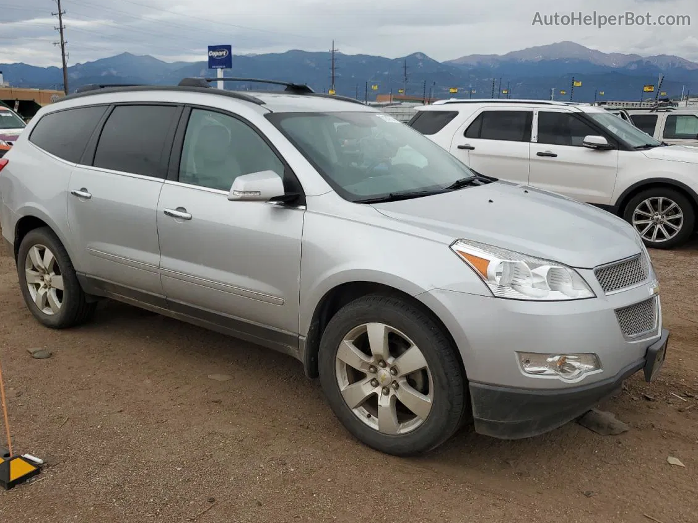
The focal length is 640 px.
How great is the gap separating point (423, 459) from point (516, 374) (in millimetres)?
762

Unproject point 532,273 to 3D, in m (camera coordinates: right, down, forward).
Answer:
(0.82, 0.06, 2.87)

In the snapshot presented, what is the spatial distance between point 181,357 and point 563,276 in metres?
2.83

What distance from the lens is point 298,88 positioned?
477 centimetres

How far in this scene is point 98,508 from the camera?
280 cm

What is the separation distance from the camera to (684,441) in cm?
343

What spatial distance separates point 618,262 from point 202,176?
2.41 metres

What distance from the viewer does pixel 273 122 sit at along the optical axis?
3728 millimetres

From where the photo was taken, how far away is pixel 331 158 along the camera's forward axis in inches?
146

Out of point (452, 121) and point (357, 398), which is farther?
point (452, 121)

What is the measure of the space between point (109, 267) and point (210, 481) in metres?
1.99

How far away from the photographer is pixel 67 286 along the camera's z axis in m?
4.79

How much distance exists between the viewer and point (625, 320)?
3021 millimetres

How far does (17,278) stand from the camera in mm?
6656

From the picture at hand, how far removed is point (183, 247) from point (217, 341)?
47.0 inches

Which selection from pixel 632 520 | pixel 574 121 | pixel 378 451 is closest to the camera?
pixel 632 520

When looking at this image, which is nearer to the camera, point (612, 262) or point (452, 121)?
point (612, 262)

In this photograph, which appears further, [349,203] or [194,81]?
[194,81]

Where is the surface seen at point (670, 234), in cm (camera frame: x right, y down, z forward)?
(414, -35, 828)

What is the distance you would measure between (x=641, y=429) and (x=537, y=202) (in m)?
1.40

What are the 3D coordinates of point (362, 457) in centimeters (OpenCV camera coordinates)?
(7, 101, 325)

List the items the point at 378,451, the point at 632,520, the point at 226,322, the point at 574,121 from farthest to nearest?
1. the point at 574,121
2. the point at 226,322
3. the point at 378,451
4. the point at 632,520

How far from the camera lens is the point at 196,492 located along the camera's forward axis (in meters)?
2.93
